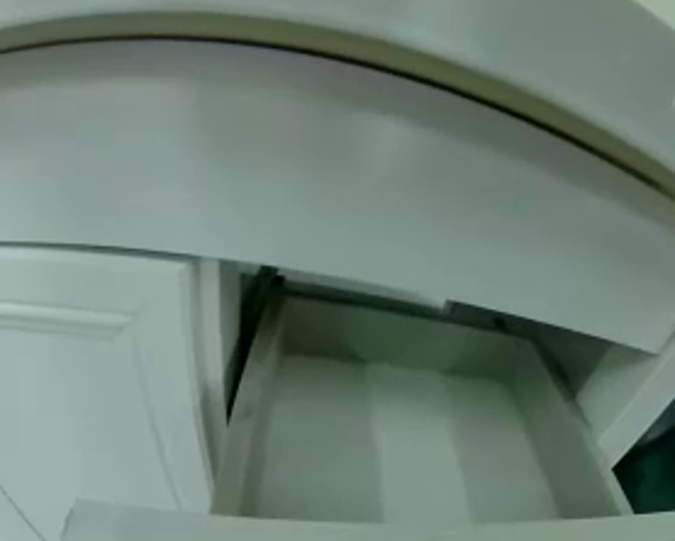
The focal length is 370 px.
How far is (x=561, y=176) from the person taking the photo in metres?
0.158

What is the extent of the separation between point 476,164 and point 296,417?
0.714 feet

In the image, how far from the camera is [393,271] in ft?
0.603

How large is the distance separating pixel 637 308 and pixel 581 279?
5.0 centimetres

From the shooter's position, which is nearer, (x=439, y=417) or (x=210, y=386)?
(x=210, y=386)

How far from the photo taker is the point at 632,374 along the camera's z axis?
0.211m

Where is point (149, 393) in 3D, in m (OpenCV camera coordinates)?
(-0.120, 0.068, 0.220)

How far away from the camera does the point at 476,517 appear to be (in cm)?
20.6

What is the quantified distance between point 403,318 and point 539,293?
0.502ft

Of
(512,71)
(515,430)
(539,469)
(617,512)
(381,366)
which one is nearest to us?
(512,71)

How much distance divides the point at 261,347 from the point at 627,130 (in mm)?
235

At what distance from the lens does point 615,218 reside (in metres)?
0.162

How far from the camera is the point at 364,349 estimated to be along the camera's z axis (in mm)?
337

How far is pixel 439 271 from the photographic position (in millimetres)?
182

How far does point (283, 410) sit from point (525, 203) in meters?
0.224

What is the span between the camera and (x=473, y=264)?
18.0 cm

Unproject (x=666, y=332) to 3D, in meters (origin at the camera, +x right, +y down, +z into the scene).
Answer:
(0.215, 0.024, 0.184)

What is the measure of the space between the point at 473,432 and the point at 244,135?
27.0 cm

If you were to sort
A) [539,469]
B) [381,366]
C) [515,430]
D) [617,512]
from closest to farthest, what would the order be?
[617,512] < [539,469] < [515,430] < [381,366]

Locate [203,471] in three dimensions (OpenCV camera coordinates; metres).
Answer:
(-0.106, 0.139, 0.246)

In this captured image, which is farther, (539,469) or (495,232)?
(539,469)

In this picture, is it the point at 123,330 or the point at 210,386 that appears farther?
the point at 210,386

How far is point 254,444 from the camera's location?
0.203 metres
